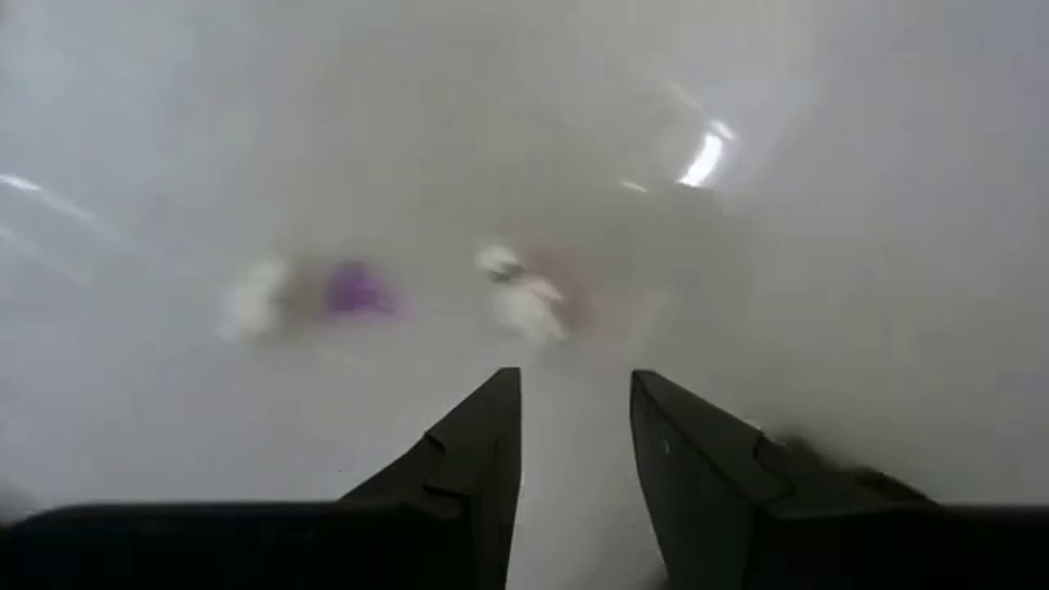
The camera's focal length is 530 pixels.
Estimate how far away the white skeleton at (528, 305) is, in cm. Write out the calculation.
Real span ≈ 3.9 cm
Edge pixels: (477, 261), (565, 337)
Span in the image = √((565 − 477)² + (337 − 261)²) = 116 px
Distance from the camera = focal length × real span / span in the image = 530 × 3.9 / 116 = 17.8 cm
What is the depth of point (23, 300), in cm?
18.7
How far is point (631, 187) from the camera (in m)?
0.170
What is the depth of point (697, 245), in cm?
17.4
